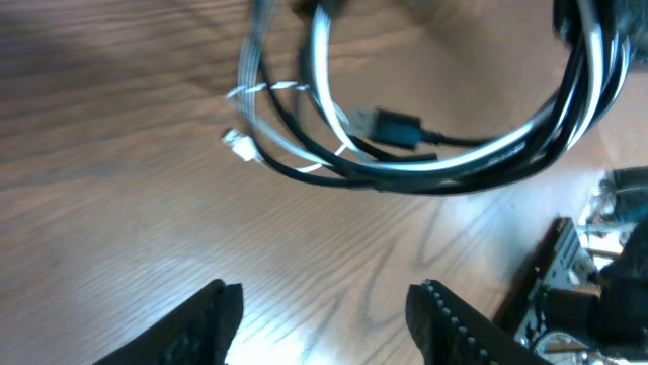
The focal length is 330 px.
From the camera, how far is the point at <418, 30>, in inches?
16.4 inches.

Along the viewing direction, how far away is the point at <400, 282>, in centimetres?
35.0 centimetres, roughly.

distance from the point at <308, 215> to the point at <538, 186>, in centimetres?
The distance is about 46.9 centimetres.

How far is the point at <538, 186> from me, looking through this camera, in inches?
Roughly 22.2 inches from the viewpoint.

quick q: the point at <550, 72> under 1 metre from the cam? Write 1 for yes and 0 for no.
1

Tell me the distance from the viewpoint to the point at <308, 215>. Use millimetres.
Its depth is about 293 millimetres.

